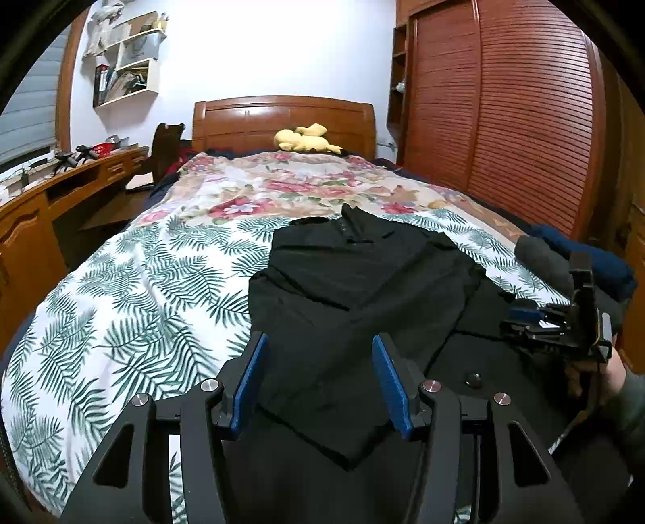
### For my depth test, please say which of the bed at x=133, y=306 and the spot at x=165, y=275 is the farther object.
spot at x=165, y=275

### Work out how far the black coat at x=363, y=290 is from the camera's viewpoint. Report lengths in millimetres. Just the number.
332

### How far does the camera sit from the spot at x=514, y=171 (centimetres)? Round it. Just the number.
72

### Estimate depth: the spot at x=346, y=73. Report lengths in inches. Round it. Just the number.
57

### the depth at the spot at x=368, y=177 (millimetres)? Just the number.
1104

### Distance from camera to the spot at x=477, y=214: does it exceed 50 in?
No.

